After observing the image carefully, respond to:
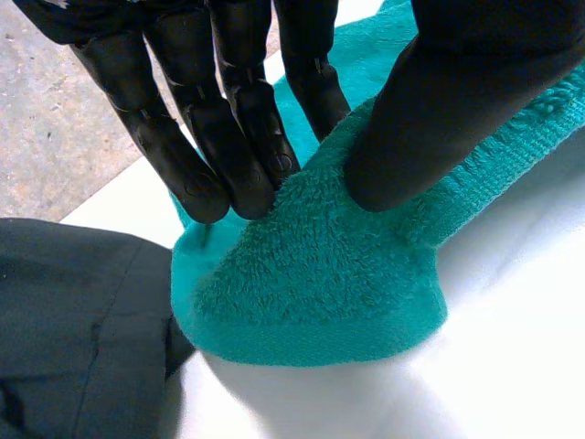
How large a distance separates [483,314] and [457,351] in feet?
0.07

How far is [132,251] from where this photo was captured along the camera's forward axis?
224 mm

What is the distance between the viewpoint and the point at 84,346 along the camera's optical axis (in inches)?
6.74

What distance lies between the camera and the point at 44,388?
5.97 inches

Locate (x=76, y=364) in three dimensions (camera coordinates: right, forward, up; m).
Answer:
(-0.100, 0.163, -0.065)

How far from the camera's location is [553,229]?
169 mm

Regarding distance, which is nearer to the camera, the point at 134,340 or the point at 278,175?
the point at 278,175

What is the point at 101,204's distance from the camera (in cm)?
50.2

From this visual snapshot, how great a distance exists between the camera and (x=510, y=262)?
0.543 ft

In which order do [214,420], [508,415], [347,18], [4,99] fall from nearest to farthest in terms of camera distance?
[508,415]
[214,420]
[4,99]
[347,18]

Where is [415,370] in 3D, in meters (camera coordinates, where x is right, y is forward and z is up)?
(0.050, 0.147, -0.061)

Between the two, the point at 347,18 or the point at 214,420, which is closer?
the point at 214,420

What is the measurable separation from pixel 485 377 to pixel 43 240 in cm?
24.0

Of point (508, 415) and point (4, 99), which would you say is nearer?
point (508, 415)

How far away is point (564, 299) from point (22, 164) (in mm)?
600

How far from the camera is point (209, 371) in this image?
0.620 feet

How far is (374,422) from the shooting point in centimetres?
14.0

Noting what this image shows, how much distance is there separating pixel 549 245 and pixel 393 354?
89 mm

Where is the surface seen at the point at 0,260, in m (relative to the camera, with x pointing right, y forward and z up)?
(-0.157, 0.191, -0.020)

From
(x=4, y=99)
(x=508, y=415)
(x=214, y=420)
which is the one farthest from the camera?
(x=4, y=99)

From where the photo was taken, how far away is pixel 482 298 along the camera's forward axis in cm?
15.9

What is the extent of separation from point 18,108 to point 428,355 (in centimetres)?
56.1

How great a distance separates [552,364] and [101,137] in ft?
1.91
